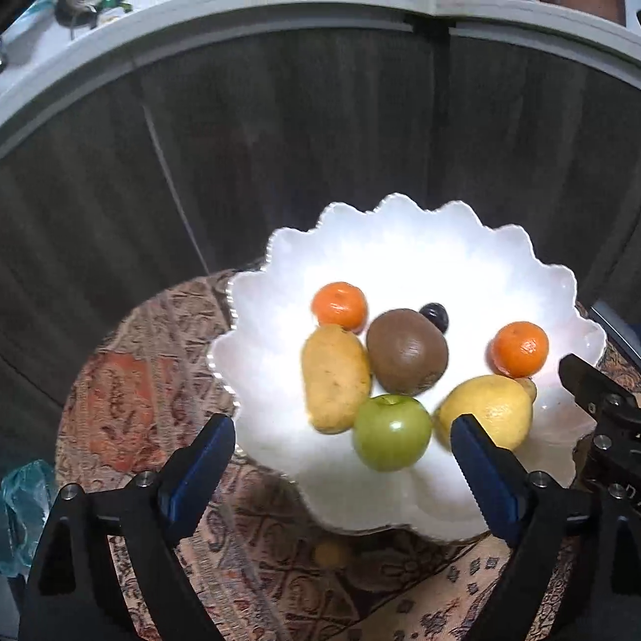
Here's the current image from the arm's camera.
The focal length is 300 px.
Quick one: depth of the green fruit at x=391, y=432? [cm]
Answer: ~16.1 cm
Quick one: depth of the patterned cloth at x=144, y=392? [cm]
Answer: ~23.4 cm
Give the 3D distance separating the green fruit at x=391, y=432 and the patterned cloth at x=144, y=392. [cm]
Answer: ~22.3 cm
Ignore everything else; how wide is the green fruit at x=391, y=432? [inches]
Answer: ~1.8 in
